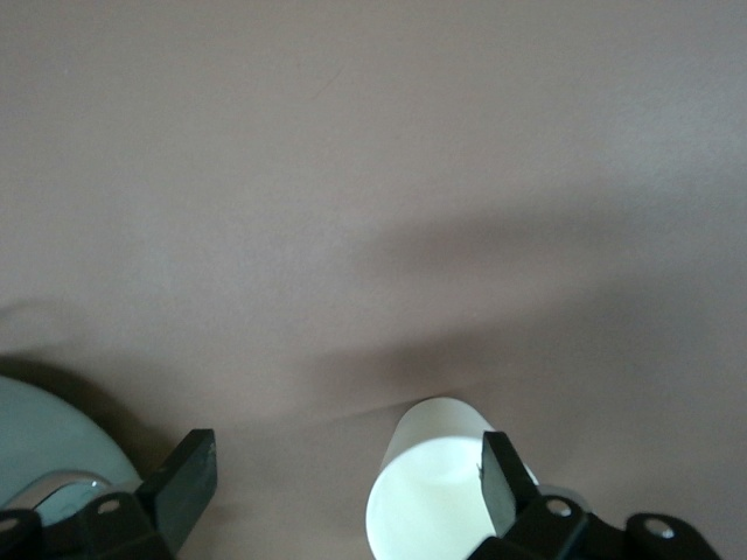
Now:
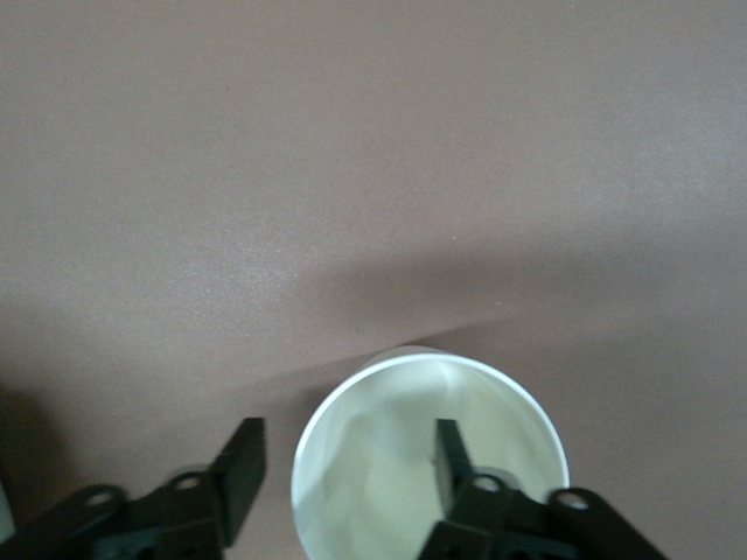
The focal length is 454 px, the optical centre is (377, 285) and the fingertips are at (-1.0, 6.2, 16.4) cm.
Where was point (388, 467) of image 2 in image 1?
[434, 484]
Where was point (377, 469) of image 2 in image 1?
[424, 490]
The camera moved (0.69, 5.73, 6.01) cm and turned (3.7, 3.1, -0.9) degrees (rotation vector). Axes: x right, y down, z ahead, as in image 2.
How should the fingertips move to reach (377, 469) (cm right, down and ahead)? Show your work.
Match in image 1: (424, 490)
Lens distortion: small
Without the rotation = (424, 490) rotated by (-3.7, -3.1, 0.9) degrees = (397, 526)
Disparity in y = 526 - 469 = 57 px
Pixels from centre = 526 - 285 = 241 px
Depth = (focal length * move down - pixels from centre * move ahead) / disparity = (454 * 5.73 - 241 * 6.01) / 57 = (2601.42 - 1448.41) / 57 = 1153.01 / 57 = 20.2 cm
Right of the camera = (x - centre x) * depth / focal length = (377 - 377) * 20.2 / 454 = 0.0 cm
Down from the camera = (y - centre y) * depth / focal length = (469 - 285) * 20.2 / 454 = 8.2 cm
From the fingertips = (right, down, depth) - fingertips = (0.0, 8.2, 20.2) - (-1.0, 6.2, 16.4) = (1.0, 2.0, 3.8) cm
Would closing now pinch that exact spot? no
